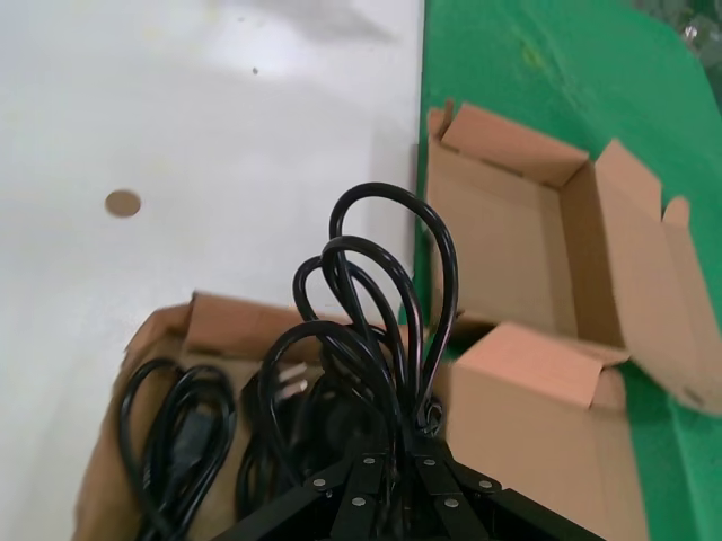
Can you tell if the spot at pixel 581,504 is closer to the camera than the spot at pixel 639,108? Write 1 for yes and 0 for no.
1
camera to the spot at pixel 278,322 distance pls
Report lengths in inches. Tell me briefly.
The camera is 12.3 inches from the spot at pixel 278,322.
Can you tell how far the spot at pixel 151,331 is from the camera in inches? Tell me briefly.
The camera is 11.5 inches from the spot at pixel 151,331.
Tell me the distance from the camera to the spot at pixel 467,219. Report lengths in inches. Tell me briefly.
Close to 18.6 inches.
